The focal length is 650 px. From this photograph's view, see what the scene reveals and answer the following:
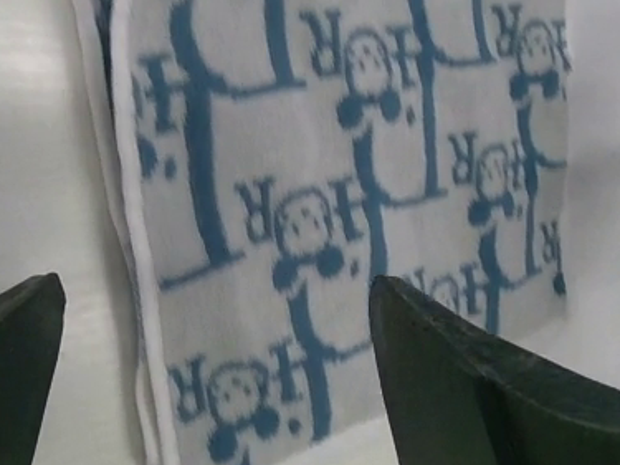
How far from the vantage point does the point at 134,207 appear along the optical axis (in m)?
0.194

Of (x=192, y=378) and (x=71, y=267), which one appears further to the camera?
(x=192, y=378)

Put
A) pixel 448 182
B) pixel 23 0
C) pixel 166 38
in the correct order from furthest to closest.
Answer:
1. pixel 448 182
2. pixel 166 38
3. pixel 23 0

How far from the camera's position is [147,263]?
0.655 ft

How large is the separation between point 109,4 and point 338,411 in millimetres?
179

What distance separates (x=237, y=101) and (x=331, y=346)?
0.106 metres

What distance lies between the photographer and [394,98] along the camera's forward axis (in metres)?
0.265

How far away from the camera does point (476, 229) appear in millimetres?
310

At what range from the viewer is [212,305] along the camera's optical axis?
222 mm

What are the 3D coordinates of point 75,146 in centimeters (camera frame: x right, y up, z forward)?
(-7.1, 2.6, 18.8)

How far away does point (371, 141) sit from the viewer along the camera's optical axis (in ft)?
0.855

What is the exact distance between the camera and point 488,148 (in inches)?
12.23

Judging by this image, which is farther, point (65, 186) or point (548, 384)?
point (65, 186)

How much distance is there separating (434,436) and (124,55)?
0.134 metres

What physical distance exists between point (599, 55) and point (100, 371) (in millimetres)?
317

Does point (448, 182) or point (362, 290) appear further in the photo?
point (448, 182)

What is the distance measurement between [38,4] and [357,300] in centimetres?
16.2

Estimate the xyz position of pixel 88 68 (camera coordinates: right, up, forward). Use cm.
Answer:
(-6.6, 4.9, 18.6)

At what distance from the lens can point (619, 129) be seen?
1.310 feet

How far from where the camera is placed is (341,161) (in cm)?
25.3

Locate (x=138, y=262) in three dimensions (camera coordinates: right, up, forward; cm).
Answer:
(-5.4, -0.9, 19.8)

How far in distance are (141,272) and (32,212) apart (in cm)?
3.8

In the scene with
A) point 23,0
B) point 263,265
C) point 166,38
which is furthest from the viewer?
point 263,265
